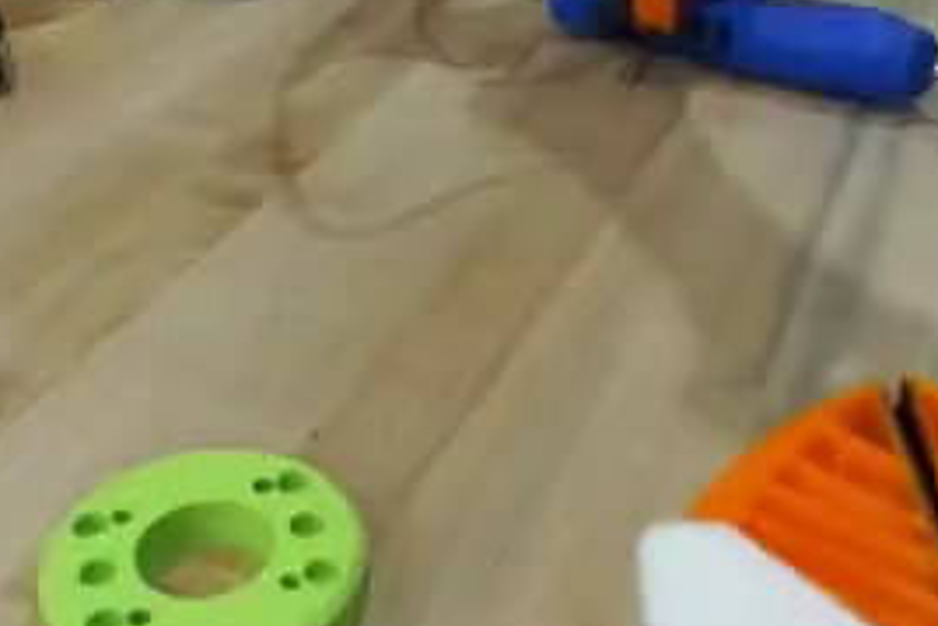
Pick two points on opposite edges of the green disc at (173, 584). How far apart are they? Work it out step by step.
True size ≈ 8.6 cm
Opposite edges: (40, 584), (362, 584)
Apparent size = 362 - 40 = 322 px
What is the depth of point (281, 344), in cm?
46.5
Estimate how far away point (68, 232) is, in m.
0.51
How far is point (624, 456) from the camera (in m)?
0.43
